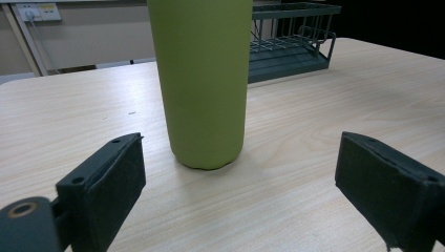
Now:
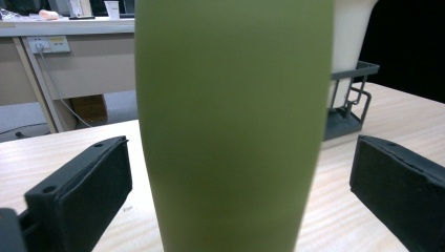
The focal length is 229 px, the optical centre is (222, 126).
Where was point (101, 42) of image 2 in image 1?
[92, 10]
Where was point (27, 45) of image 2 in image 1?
[17, 13]
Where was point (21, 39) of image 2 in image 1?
[10, 6]
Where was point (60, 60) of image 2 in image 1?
[51, 29]
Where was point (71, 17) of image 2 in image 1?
out of view
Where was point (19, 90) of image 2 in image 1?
[12, 60]
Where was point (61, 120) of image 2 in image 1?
hidden
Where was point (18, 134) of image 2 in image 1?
hidden
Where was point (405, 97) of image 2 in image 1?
[374, 47]
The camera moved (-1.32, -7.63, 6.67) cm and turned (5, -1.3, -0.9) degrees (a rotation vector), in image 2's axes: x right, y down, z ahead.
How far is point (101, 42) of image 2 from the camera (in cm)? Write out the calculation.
In image 1: (92, 10)
Lens distortion: small
Without the rotation = (92, 10) rotated by (-5, 1.3, 0.9) degrees = (105, 33)
Disparity in y = 33 - 42 = -9 px, too small to triangulate
Estimated depth ~ 126.9 cm
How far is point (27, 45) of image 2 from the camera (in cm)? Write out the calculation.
In image 1: (17, 13)
Lens distortion: small
Without the rotation = (17, 13) rotated by (-5, 1.3, 0.9) degrees = (35, 36)
Disparity in y = 36 - 45 = -9 px, too small to triangulate
Estimated depth ~ 114.7 cm
